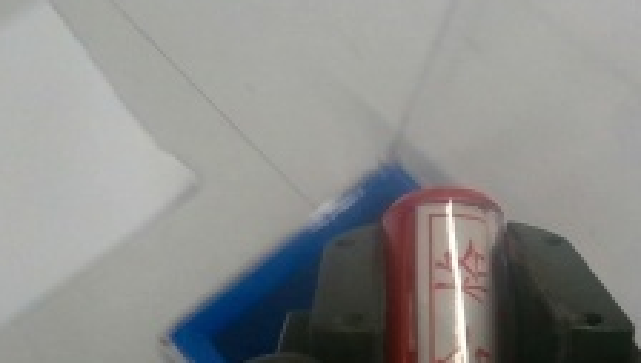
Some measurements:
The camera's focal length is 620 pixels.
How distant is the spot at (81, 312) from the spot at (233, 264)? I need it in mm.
Just about 47 mm.
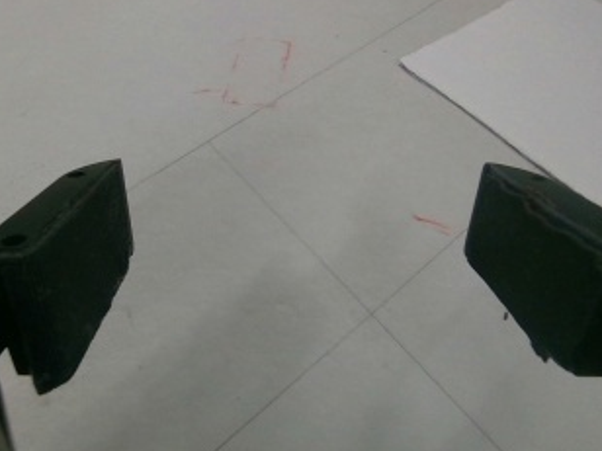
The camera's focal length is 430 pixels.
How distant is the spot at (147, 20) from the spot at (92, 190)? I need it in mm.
Just about 161 mm.
